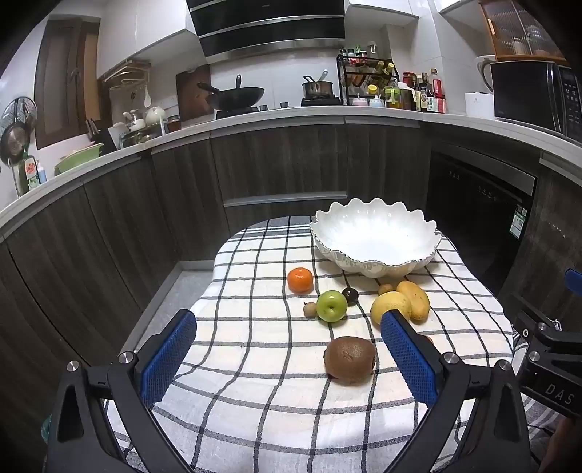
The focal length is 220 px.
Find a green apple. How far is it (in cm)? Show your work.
Location: (332, 304)
Opposite edges: (331, 290), (331, 322)
Apparent size = 322 - 290 = 32 px
True size ≈ 4.8 cm
Depth = focal length * true size / apparent size = 220 * 4.8 / 32 = 33.0 cm
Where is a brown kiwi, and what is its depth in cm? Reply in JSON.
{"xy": [350, 357], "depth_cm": 22.6}
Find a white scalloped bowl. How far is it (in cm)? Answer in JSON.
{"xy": [377, 238], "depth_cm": 51.9}
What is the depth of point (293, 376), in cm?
25.7
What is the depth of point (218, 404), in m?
0.21
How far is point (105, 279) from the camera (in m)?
0.68
